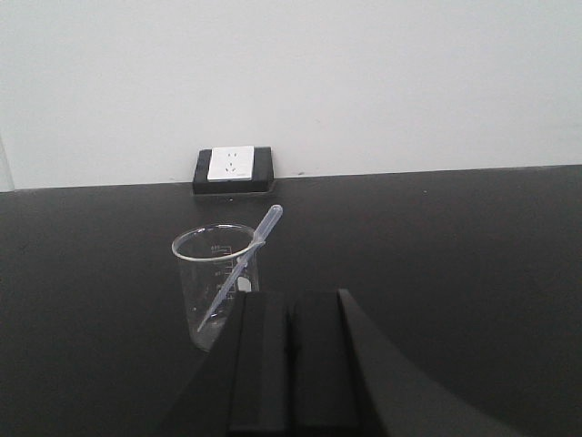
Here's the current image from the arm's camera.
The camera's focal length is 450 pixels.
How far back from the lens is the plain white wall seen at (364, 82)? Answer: About 83.8cm
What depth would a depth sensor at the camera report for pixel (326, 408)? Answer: About 8.0cm
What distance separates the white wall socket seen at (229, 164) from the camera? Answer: About 86.0cm
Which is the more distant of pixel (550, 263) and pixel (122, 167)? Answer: Pixel (122, 167)
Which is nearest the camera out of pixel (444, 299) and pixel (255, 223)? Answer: Pixel (444, 299)
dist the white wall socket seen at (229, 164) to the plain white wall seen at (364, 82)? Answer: About 29.7cm
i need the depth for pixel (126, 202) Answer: About 82.4cm
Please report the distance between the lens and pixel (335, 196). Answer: About 77.7cm
